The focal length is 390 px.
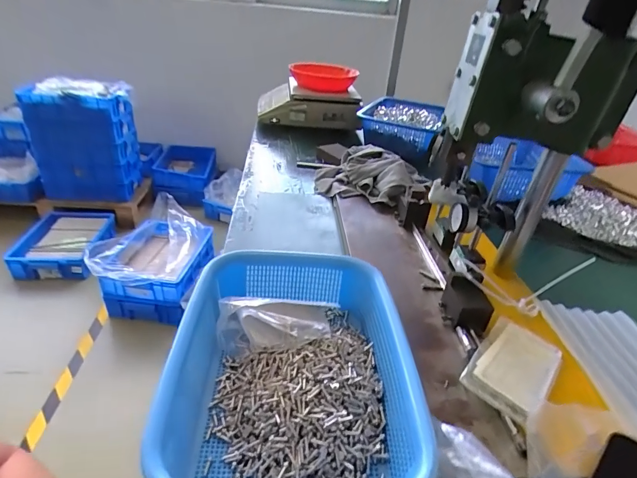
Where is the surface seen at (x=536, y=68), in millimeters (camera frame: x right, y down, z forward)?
(225, -176, 406)

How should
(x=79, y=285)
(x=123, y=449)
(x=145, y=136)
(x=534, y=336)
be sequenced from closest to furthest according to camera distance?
(x=534, y=336) → (x=123, y=449) → (x=79, y=285) → (x=145, y=136)

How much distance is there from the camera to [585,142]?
1.506 feet

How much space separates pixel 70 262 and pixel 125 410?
2.195ft

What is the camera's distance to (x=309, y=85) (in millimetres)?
1126

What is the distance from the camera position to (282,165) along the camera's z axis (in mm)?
947

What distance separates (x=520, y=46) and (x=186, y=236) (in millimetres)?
1429

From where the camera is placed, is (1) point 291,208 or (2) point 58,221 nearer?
(1) point 291,208

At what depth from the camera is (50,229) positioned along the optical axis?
2.01m

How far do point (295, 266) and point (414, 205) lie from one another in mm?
281

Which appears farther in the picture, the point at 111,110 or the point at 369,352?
the point at 111,110

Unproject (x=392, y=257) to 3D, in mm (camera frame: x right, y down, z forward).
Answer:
(113, 29, 604)

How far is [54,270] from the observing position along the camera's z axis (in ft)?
5.54

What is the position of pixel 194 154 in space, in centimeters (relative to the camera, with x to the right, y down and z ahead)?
(-82.2, -55.7, 260.7)

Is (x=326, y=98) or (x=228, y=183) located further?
(x=228, y=183)

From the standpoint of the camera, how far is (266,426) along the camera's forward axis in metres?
0.34

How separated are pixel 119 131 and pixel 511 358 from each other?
2.26m

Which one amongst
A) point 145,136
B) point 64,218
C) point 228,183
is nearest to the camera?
point 64,218

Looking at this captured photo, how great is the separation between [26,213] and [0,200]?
12.9 cm

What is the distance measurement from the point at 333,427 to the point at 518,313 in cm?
29.3

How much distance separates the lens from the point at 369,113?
3.389ft

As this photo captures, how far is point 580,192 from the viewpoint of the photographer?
855 mm

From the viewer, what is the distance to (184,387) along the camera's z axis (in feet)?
1.11
